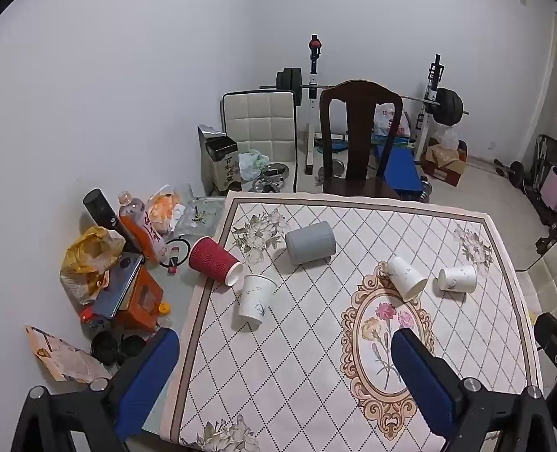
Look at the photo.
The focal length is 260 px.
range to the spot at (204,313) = 21.6 inches.
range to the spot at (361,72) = 74.3 inches.
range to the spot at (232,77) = 57.5 inches.
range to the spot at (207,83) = 44.0 inches.
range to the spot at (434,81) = 62.6 inches.
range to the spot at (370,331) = 19.4 inches.
